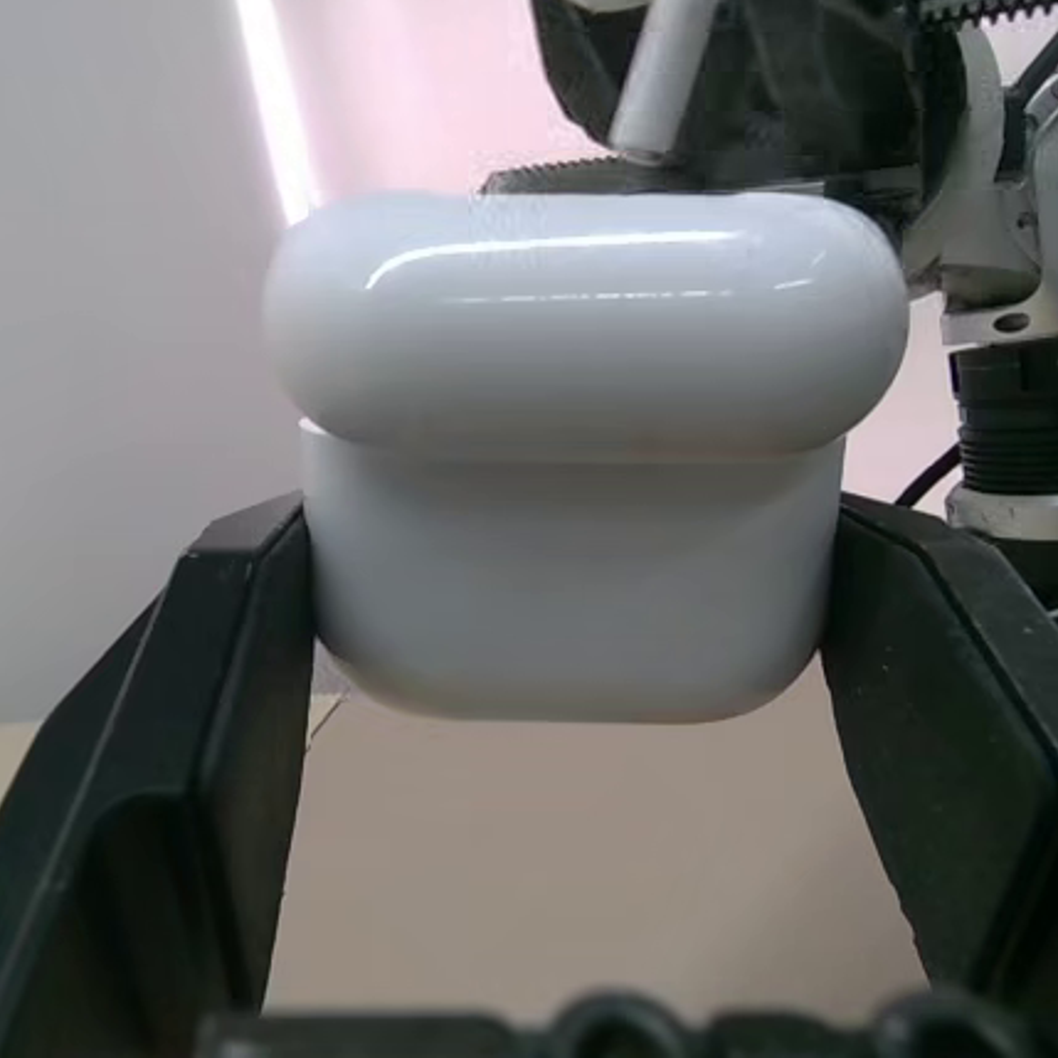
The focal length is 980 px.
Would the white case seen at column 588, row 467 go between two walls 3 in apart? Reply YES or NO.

YES

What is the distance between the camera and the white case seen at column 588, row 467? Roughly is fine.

~0.08 m

